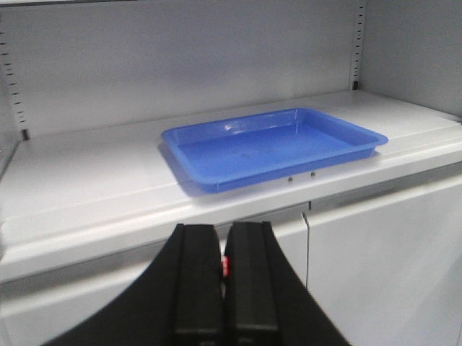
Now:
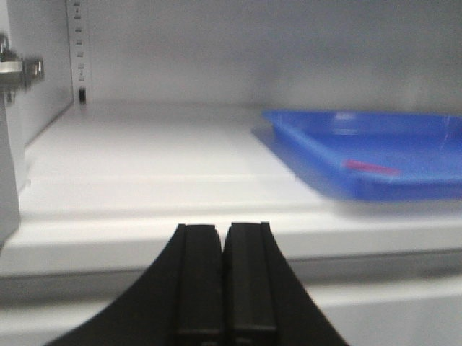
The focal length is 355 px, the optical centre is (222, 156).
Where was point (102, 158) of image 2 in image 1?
[49, 193]
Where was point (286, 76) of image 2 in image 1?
[187, 89]
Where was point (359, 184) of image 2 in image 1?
[201, 188]
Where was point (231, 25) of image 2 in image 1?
[134, 58]
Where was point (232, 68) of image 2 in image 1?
[142, 90]
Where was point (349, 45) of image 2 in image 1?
[231, 57]
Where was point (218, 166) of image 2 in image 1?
[128, 184]
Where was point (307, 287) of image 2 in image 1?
hidden
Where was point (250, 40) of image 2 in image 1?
[152, 67]
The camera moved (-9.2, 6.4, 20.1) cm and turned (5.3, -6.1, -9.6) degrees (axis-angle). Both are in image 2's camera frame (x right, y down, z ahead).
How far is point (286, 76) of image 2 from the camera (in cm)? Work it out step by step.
In image 1: (187, 89)
Lens distortion: small
Without the rotation = (187, 89) rotated by (-5.3, 6.1, 9.6) degrees = (234, 121)
Shift in x = 234 - 286 = -52 px
Pixels from centre = 234 - 222 = 12 px
Depth = (focal length · move right - pixels from centre · move ahead) / shift = (355 · (-9.2) - 12 · 20.1) / (-52) = (-3266 - 241.2) / (-52) = -3507.2 / (-52) = 67.4 cm
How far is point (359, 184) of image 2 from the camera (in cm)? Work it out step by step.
In image 1: (201, 188)
Lens distortion: small
Without the rotation = (201, 188) rotated by (-5.3, 6.1, 9.6) degrees = (231, 220)
Shift in x = 231 - 359 = -128 px
Pixels from centre = 231 - 222 = 9 px
Depth = (focal length · move right - pixels from centre · move ahead) / shift = (355 · (-9.2) - 9 · 20.1) / (-128) = (-3266 - 180.9) / (-128) = -3446.9 / (-128) = 26.9 cm
